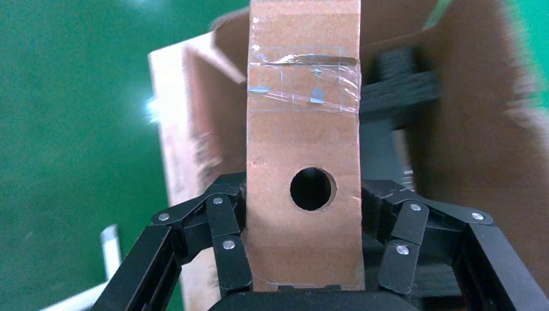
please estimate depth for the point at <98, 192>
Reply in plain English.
The point at <98, 192> sits 52.0 cm from the camera.
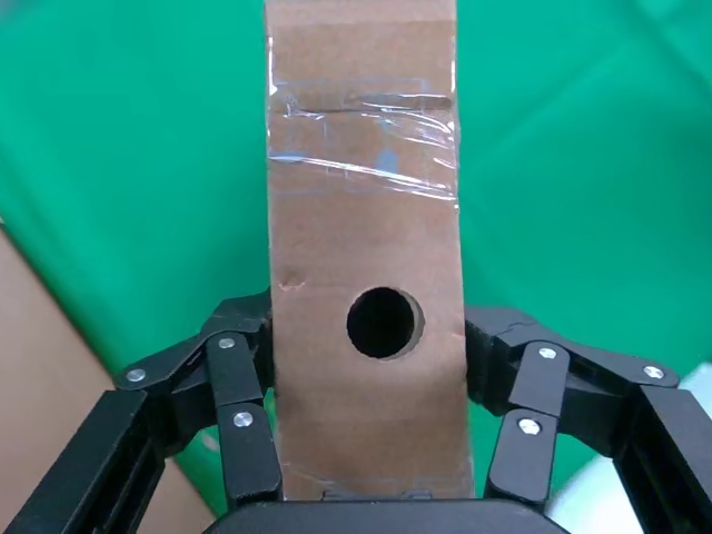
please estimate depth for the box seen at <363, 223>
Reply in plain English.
The box seen at <363, 223> sits 13.6 cm from the camera.
